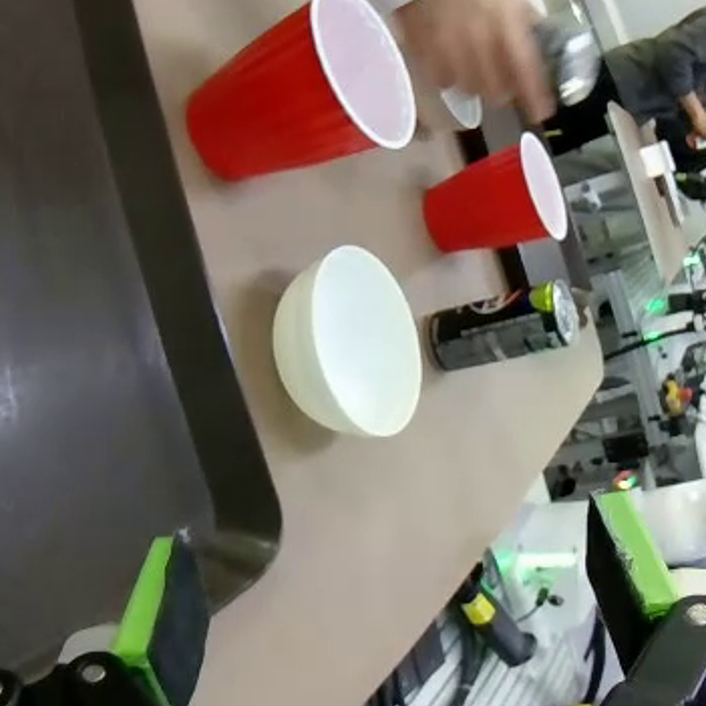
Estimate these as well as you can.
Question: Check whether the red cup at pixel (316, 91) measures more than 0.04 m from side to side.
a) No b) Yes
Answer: b

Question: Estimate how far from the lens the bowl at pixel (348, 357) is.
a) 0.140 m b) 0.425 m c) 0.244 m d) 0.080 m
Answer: b

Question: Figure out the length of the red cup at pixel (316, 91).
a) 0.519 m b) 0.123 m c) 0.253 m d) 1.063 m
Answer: b

